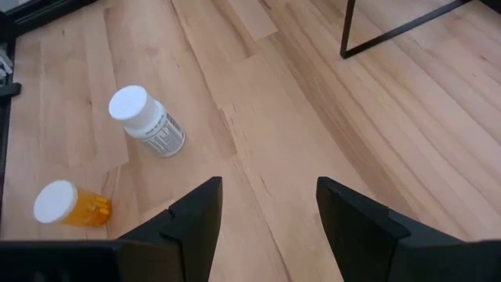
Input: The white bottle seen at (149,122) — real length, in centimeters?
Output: 9.9 centimeters
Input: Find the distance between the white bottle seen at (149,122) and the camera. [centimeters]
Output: 27.4 centimeters
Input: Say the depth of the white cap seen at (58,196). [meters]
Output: 0.264 meters
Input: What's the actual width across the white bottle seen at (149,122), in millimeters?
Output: 48 millimeters
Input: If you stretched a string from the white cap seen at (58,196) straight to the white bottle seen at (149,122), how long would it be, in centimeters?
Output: 12.0 centimeters
